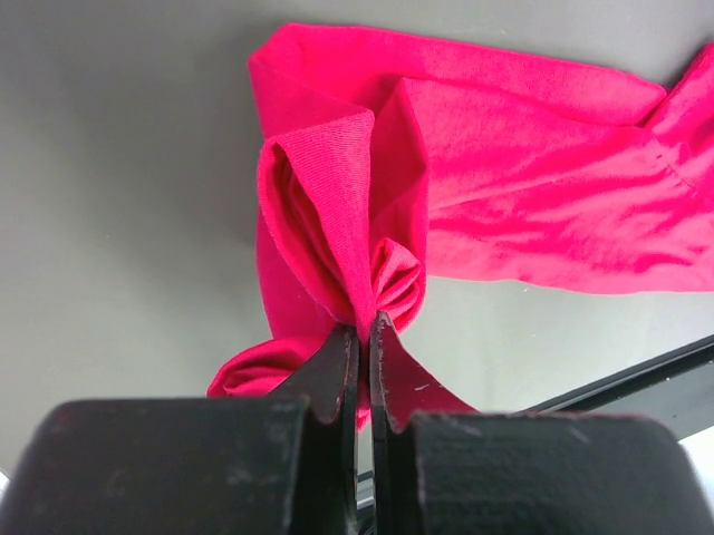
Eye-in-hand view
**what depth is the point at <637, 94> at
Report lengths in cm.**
28.0 centimetres

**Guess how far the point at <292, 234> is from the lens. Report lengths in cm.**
12.7 centimetres

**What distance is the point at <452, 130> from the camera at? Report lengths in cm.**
25.3 centimetres

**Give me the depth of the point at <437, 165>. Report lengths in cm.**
25.7 centimetres

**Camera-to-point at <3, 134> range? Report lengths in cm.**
20.8 centimetres

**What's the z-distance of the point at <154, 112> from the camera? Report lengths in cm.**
22.0 centimetres

